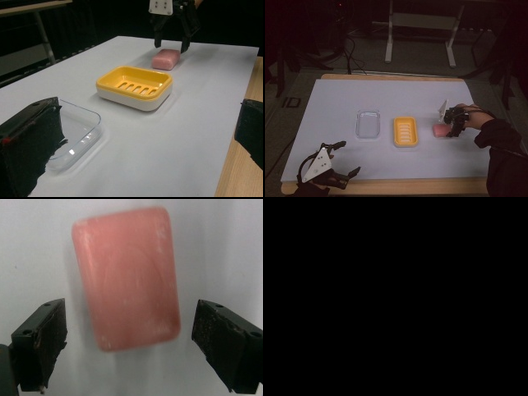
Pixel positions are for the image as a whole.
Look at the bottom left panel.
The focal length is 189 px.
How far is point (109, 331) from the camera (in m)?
0.11
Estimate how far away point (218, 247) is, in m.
0.13
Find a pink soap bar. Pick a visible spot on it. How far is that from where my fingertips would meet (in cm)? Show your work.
Where the fingertips would meet: at (125, 313), depth ≈ 11.2 cm
Pink soap bar: at (127, 277), depth ≈ 10.1 cm
Forward = object depth - fingertip depth = 10.1 - 11.2 = -1.1 cm
Right of the fingertips ≈ 0.0 cm
Down from the fingertips ≈ -2.0 cm
Total distance = sqrt(forward^2 + right^2 + down^2) = sqrt((-1.1)^2 + 0.0^2 + (-2.0)^2) = 2.3 cm
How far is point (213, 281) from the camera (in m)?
0.14
